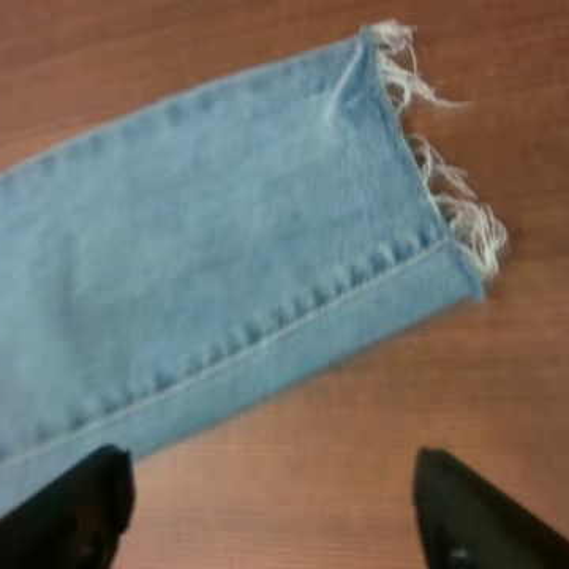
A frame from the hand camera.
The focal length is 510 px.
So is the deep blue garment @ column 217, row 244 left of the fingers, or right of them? Left
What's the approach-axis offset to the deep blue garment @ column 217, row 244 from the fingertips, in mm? About 142 millimeters
